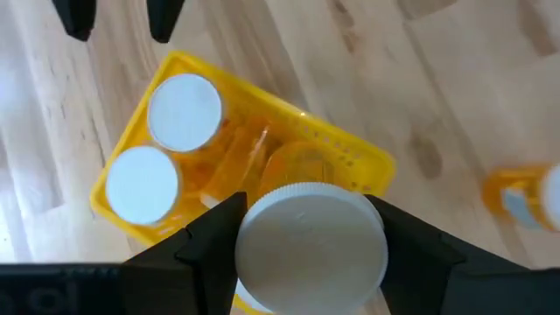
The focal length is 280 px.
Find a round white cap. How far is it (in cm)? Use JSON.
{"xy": [311, 244], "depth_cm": 8.1}
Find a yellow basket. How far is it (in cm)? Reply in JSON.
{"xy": [366, 161], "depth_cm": 15.9}
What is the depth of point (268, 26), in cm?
23.1
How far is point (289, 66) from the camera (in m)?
0.225
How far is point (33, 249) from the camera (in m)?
0.241
